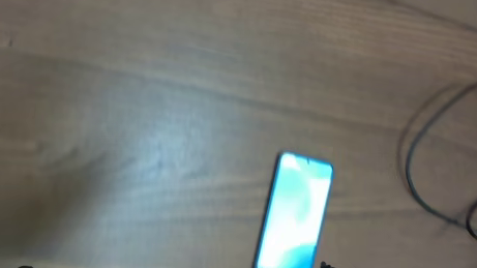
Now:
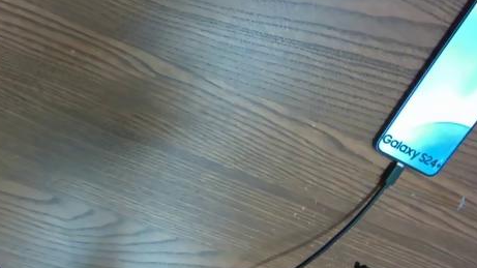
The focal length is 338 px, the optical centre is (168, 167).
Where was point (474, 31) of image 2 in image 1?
[287, 182]
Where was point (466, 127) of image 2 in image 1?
[312, 245]
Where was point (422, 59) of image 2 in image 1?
[262, 207]
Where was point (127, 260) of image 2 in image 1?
out of view
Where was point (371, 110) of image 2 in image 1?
[240, 253]
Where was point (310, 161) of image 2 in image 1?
out of view
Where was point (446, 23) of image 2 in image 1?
[268, 179]
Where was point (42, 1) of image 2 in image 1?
out of view
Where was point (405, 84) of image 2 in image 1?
[257, 227]
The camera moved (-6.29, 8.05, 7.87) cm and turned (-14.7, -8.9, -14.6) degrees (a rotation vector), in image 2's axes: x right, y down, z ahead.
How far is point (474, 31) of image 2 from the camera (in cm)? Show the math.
In image 1: (287, 182)
Lens distortion: small
Corrected for the turn = (287, 182) rotated by (14.7, 8.9, 14.6) degrees = (354, 132)
Parallax in x = 354 − 474 = -120 px
Pixels from centre = 354 − 168 = 186 px
Depth = (focal length × move right − pixels from centre × move ahead) ÷ parallax = (338 × (-6.29) − 186 × 7.87) ÷ (-120) = (-2126.02 − 1463.82) ÷ (-120) = -3589.84 ÷ (-120) = 29.9 cm
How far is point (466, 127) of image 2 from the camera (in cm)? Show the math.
In image 1: (312, 245)
Lens distortion: small
Corrected for the turn = (312, 245) rotated by (14.7, 8.9, 14.6) degrees = (356, 202)
Parallax in x = 356 − 466 = -110 px
Pixels from centre = 356 − 168 = 188 px
Depth = (focal length × move right − pixels from centre × move ahead) ÷ parallax = (338 × (-6.29) − 188 × 7.87) ÷ (-110) = (-2126.02 − 1479.56) ÷ (-110) = -3605.58 ÷ (-110) = 32.8 cm
